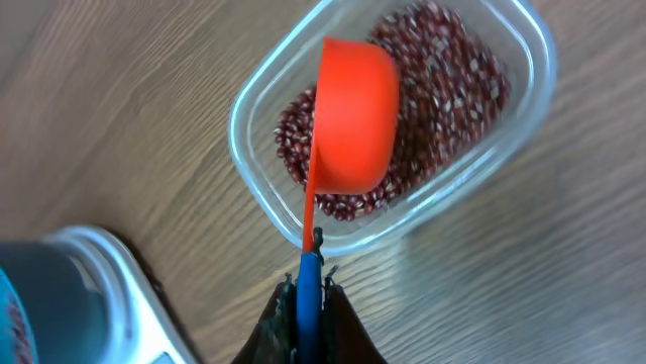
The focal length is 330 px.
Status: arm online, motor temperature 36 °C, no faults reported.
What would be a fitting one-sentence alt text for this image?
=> A gripper holds a red scoop over a clear container of dark reddish-brown beans.
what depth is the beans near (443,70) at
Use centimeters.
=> 19cm
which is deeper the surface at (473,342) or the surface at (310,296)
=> The surface at (473,342)
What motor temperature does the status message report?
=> 36 °C
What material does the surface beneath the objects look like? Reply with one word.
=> Wood
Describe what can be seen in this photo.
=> A dark gripper with a blue part holds a red-orange scoop over a clear plastic container of small, dark reddish-brown beans. The container sits on a wood-grain surface. At the lower left, a dark container rests on a white and grey object that is partly out of view.
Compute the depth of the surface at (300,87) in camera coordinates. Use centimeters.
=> 21cm
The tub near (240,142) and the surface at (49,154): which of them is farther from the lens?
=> The surface at (49,154)
